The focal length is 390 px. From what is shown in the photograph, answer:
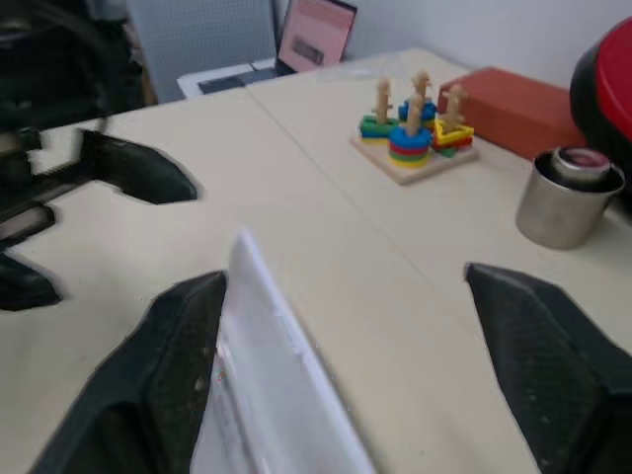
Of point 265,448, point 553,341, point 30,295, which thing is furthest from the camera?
point 265,448

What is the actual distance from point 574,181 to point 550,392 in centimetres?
37.3

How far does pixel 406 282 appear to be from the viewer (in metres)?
0.38

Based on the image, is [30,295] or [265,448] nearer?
[30,295]

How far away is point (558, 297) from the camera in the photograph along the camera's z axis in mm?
73

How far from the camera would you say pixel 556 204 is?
1.217ft

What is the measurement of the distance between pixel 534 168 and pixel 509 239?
0.08 m

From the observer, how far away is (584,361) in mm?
61

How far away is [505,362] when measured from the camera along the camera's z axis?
0.275 feet

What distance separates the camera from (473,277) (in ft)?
0.34

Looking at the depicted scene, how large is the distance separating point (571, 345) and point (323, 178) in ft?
1.53

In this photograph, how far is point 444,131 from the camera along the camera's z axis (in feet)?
1.68

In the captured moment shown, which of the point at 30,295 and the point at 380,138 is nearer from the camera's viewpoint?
the point at 30,295

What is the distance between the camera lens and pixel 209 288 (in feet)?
0.29

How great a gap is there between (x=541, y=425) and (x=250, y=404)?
9.36 inches

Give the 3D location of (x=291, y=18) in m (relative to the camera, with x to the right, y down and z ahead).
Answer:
(-0.060, -0.695, 1.216)

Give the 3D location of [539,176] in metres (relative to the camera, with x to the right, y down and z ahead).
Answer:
(0.221, -0.060, 0.371)

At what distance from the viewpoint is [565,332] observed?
2.57 inches

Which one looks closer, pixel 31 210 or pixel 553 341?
pixel 553 341

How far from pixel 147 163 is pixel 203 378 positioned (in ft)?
0.44

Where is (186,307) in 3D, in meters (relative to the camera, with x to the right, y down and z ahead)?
(-0.024, 0.013, 0.074)

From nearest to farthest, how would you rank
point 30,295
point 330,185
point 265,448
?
point 30,295 → point 265,448 → point 330,185

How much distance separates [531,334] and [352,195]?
42.1 centimetres
